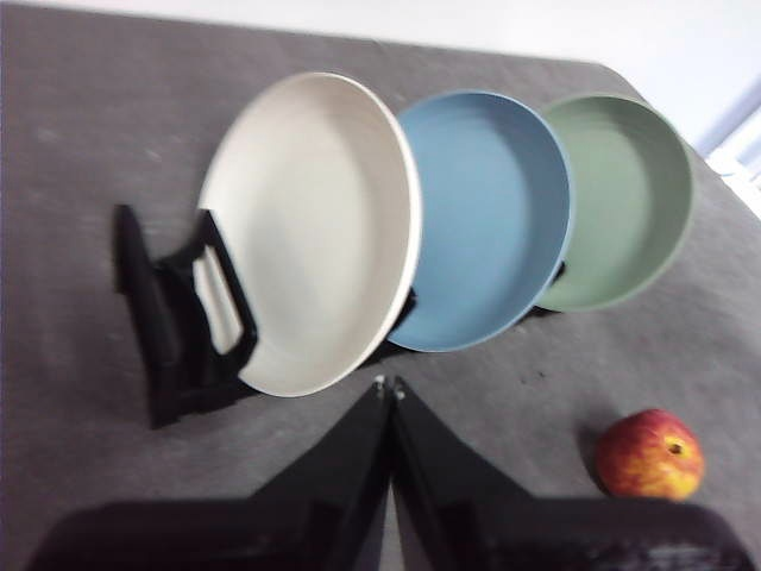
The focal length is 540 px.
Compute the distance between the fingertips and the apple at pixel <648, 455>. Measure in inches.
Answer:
13.4 inches
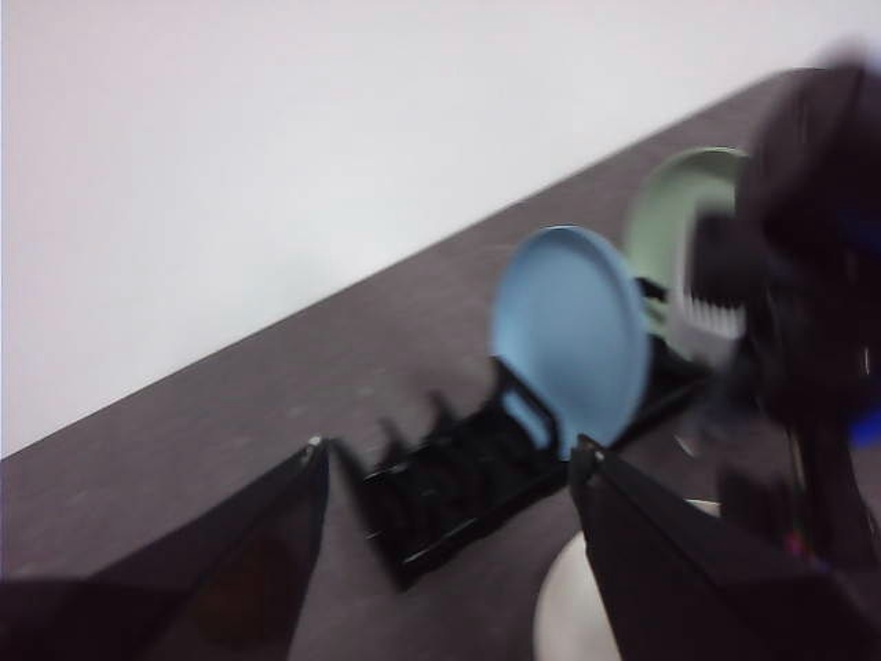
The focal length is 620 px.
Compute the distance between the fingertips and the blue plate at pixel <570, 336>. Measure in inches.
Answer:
17.0 inches
